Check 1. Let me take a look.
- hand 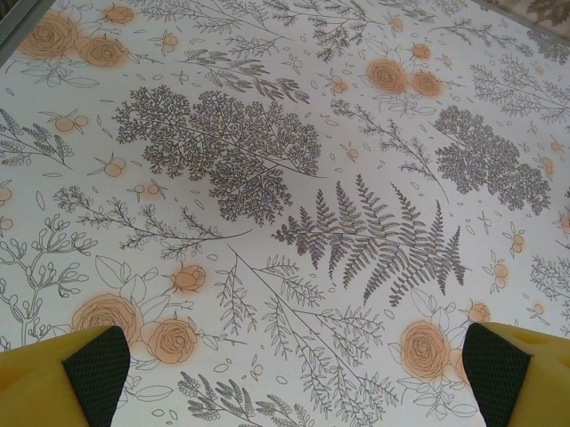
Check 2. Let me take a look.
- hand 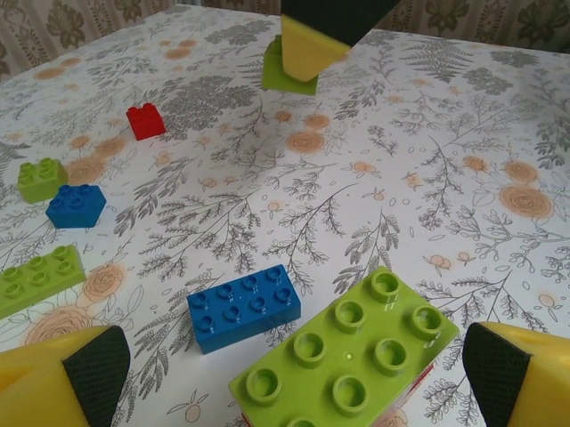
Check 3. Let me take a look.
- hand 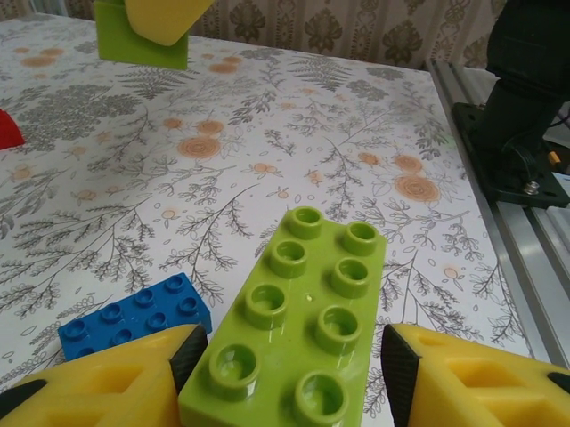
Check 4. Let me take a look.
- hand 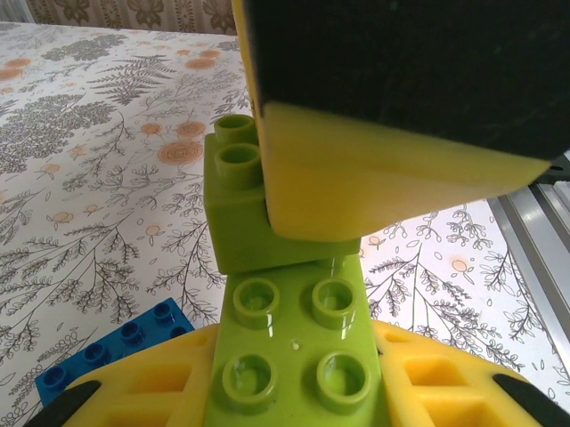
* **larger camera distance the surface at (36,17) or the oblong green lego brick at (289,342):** surface at (36,17)
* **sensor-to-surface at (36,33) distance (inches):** 22
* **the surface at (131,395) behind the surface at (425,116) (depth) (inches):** 1
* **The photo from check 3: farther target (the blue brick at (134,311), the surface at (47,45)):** surface at (47,45)
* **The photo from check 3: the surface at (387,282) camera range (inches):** 9
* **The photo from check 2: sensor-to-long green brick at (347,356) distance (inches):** 4
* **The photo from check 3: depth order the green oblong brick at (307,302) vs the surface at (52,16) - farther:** surface at (52,16)
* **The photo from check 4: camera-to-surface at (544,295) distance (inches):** 8
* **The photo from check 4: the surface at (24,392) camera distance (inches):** 6
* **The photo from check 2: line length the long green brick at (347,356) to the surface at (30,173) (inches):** 13
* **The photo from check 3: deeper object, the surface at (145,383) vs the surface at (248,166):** surface at (248,166)
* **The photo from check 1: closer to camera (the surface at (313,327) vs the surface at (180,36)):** surface at (313,327)
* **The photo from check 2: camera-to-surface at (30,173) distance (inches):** 12
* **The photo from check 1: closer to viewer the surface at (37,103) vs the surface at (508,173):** surface at (37,103)
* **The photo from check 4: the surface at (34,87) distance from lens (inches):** 16
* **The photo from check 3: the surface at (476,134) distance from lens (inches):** 15
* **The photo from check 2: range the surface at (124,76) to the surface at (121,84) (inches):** 1
